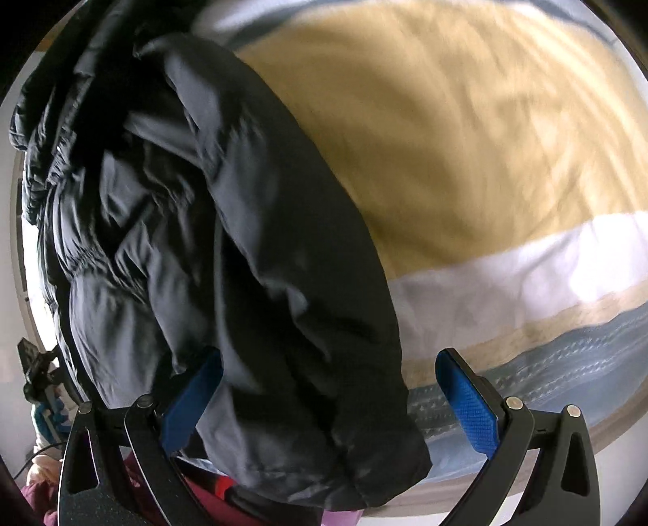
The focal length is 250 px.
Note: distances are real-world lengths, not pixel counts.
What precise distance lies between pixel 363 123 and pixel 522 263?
0.332 feet

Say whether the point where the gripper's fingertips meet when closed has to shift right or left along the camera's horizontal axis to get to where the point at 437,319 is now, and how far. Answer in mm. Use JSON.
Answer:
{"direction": "right", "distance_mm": 52}

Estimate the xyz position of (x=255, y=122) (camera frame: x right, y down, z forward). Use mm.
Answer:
(-24, -50, 67)

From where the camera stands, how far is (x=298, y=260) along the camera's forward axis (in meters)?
0.075

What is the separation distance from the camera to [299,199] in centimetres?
7.3

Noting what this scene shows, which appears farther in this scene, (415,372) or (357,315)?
(415,372)

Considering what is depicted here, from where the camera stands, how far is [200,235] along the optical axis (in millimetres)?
98

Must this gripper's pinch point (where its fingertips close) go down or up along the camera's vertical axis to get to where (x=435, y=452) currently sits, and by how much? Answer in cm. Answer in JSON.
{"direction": "down", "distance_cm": 9.7}

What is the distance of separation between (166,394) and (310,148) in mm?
97

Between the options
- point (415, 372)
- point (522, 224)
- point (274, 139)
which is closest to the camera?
point (274, 139)

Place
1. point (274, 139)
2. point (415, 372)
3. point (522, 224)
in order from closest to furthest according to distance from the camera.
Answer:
point (274, 139) < point (522, 224) < point (415, 372)

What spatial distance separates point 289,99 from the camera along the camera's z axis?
0.338 feet

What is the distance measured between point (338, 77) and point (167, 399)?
0.503 ft

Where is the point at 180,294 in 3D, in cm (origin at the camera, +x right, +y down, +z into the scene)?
(-6.8, 0.8, 9.9)

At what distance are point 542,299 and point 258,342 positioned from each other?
140 millimetres

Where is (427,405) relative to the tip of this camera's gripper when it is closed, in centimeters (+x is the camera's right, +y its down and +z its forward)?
(5.9, 4.3, 0.1)

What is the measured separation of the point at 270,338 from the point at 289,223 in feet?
0.139

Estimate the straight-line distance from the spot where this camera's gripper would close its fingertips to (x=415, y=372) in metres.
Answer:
0.049

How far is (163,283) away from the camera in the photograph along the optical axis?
0.323ft

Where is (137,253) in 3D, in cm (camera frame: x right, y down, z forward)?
(-10.0, -1.2, 10.1)

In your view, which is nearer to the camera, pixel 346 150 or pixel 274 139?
pixel 274 139

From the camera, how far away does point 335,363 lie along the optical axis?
0.271ft

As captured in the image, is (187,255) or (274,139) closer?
(274,139)

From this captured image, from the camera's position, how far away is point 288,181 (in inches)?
2.82

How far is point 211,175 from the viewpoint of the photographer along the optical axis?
0.076 metres

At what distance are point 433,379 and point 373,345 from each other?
6.9cm

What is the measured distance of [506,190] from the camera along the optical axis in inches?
3.49
